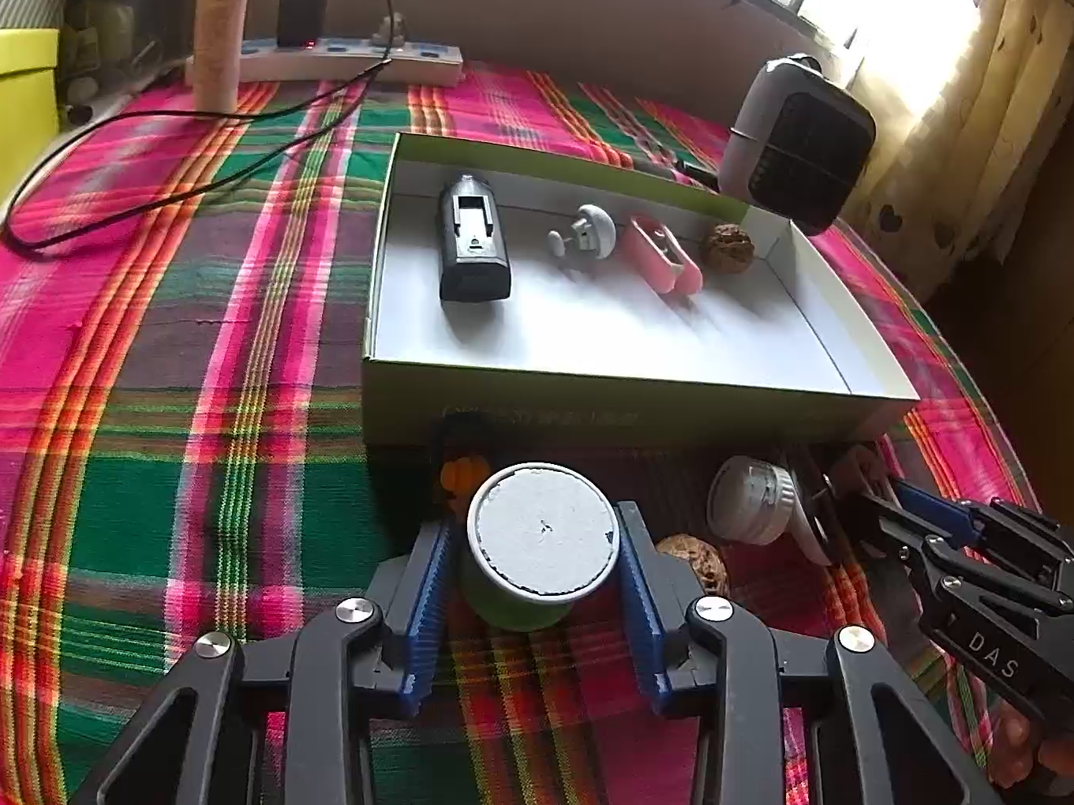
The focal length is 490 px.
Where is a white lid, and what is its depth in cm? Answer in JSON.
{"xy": [542, 531], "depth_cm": 10.4}
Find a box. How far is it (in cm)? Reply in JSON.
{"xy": [775, 353], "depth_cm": 22.5}
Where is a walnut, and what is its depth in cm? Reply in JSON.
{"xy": [713, 567], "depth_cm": 11.7}
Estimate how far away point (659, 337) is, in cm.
20.4
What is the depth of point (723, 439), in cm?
16.5
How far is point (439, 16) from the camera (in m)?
0.45
